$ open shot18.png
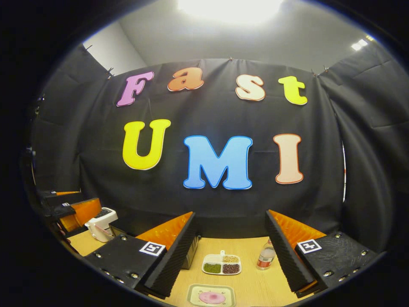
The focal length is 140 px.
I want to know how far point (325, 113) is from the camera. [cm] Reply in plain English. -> The camera depth at point (325, 113) is 61.1 centimeters.
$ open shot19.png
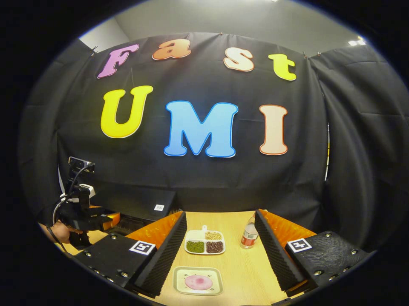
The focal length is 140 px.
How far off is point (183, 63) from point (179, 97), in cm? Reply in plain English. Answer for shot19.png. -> Point (183, 63) lies at a distance from point (179, 97) of about 25.7 centimeters.
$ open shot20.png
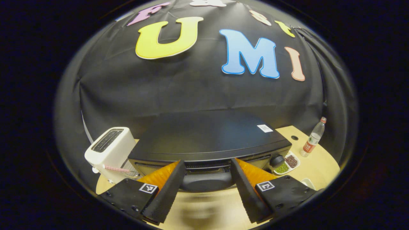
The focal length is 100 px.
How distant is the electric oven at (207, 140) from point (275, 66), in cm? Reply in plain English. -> The segment joining point (275, 66) and the electric oven at (207, 140) has a length of 56.8 centimeters.
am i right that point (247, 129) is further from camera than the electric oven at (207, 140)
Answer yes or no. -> yes
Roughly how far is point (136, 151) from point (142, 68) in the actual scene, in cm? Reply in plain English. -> The Euclidean distance from point (136, 151) to point (142, 68) measures 38.9 centimeters.
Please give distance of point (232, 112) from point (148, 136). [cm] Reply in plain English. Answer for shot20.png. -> From point (232, 112) to point (148, 136) it is 28.1 centimeters.
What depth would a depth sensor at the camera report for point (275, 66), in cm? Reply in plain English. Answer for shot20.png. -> The depth of point (275, 66) is 39.7 centimeters.
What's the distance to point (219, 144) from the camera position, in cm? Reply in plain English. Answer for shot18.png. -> In camera coordinates, point (219, 144) has a depth of 68.3 centimeters.
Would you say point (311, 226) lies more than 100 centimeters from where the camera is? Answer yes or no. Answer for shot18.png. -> no
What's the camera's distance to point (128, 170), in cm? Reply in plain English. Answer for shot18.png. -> Point (128, 170) appears at a camera distance of 71.0 centimeters.
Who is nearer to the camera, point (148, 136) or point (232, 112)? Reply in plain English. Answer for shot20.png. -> Of point (148, 136) and point (232, 112), the shallower in depth is point (148, 136).
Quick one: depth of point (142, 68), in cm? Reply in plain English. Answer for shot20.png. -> The distance between the lens and point (142, 68) is 34.0 centimeters.
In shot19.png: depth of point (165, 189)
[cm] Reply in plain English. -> From the lens, point (165, 189) is about 65.6 centimeters away.
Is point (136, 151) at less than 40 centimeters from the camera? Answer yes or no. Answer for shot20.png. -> yes
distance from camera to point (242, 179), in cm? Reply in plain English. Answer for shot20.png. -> Measured from the camera, point (242, 179) is 8.3 centimeters away.
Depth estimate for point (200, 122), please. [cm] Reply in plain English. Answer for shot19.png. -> Relative to the camera, point (200, 122) sits at a depth of 62.8 centimeters.
